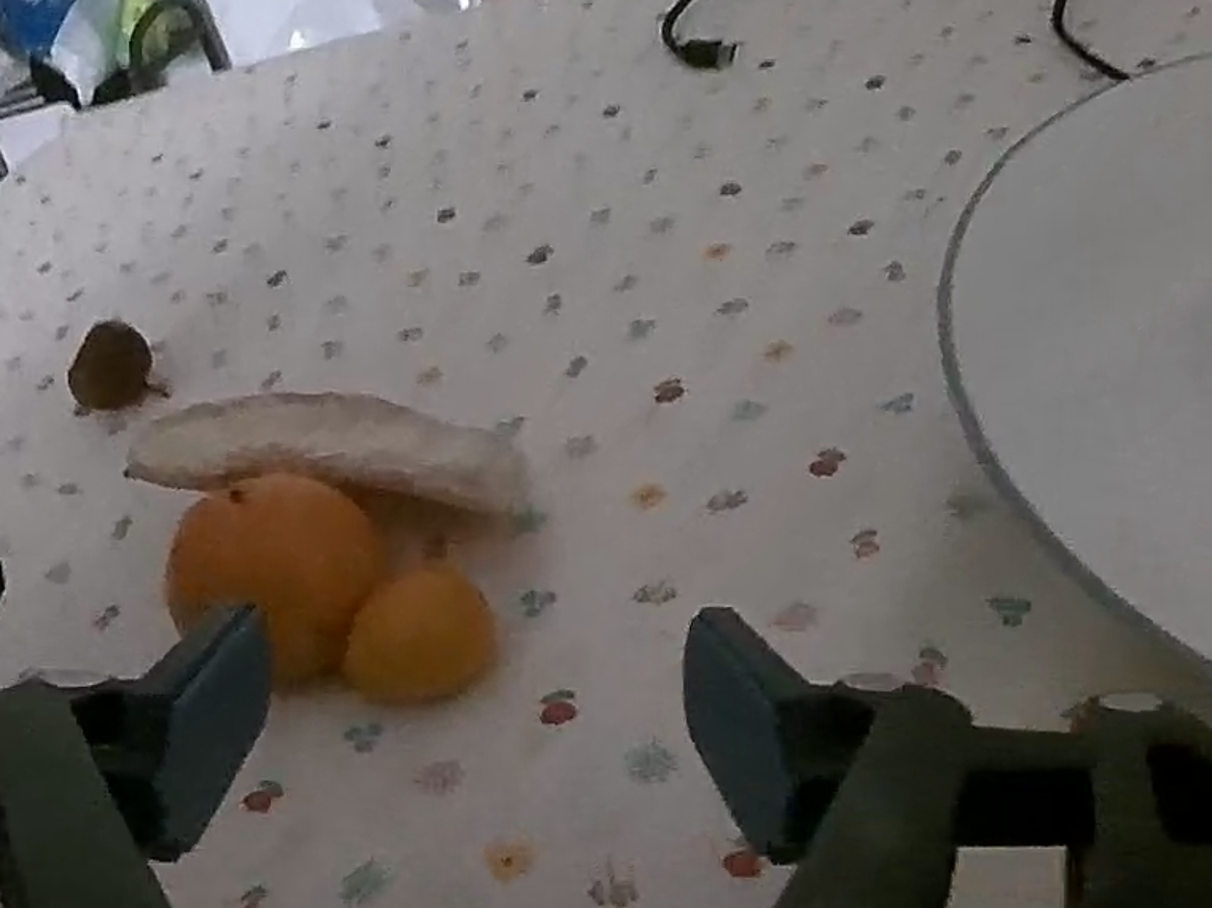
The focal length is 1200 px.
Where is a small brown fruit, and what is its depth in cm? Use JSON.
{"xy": [110, 367], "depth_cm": 32.4}
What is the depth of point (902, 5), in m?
0.393
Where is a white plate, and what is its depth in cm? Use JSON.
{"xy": [1142, 183], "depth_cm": 22.3}
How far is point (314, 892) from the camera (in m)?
0.179
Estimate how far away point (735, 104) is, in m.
0.368
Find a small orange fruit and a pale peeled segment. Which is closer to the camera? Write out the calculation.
Small orange fruit: pixel (421, 637), depth ≈ 20.1 cm
Pale peeled segment: pixel (338, 457), depth ≈ 23.3 cm
Depths: 20.1 < 23.3
Answer: small orange fruit
